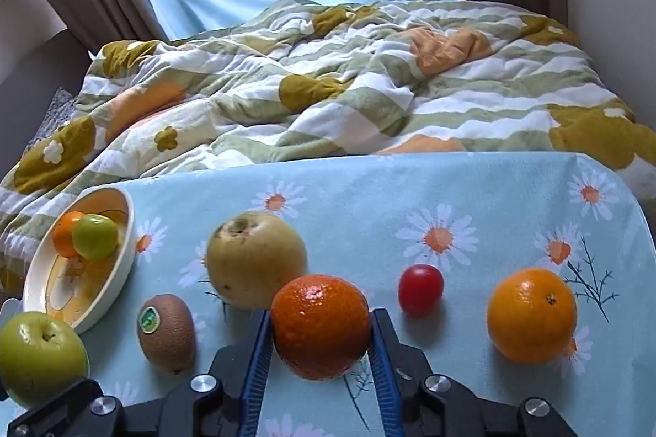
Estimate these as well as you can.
**Would the mandarin make it through a 3 in-wide passage?**
yes

